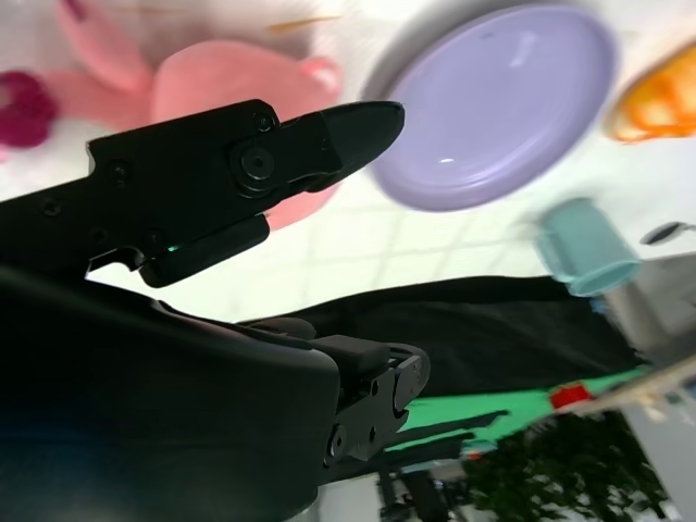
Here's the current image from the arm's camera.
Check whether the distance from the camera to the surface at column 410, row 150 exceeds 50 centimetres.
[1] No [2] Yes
1
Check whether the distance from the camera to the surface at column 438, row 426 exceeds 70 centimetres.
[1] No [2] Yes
2
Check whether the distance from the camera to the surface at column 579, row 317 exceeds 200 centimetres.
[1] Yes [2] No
2
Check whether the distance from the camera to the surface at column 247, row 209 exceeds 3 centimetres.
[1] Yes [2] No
1
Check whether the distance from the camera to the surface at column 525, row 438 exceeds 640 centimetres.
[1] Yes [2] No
2
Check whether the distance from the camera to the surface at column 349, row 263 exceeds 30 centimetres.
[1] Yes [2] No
1
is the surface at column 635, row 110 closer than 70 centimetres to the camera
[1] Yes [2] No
1
